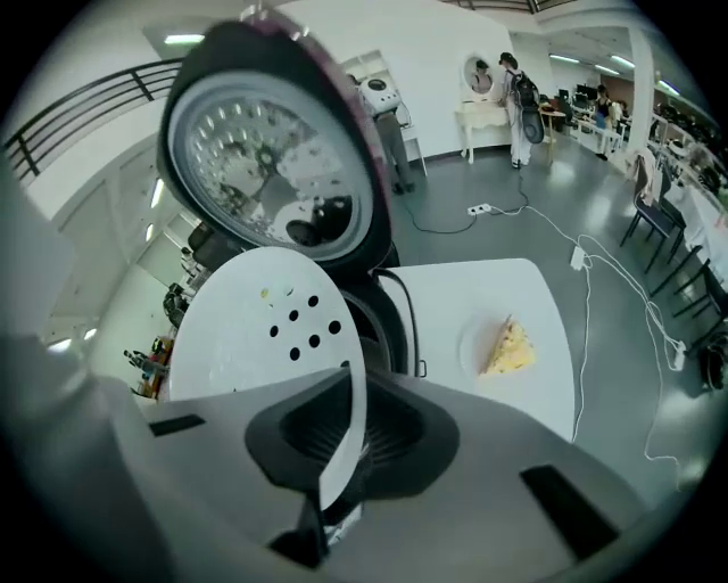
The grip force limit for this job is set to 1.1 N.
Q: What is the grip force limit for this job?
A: The grip force limit is 1.1 N.
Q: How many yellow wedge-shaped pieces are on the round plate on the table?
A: There is one yellow wedge-shaped piece on the plate.
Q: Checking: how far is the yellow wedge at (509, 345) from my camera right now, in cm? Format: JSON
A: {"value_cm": 21}
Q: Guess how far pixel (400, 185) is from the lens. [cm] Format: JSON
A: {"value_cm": 199}
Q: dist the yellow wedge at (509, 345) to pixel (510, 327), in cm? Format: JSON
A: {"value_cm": 3}
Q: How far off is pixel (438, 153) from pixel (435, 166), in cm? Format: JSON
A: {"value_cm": 34}
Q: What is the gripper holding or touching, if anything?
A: A white oval piece with dark holes
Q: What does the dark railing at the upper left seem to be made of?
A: The railing seems to be made of metal.
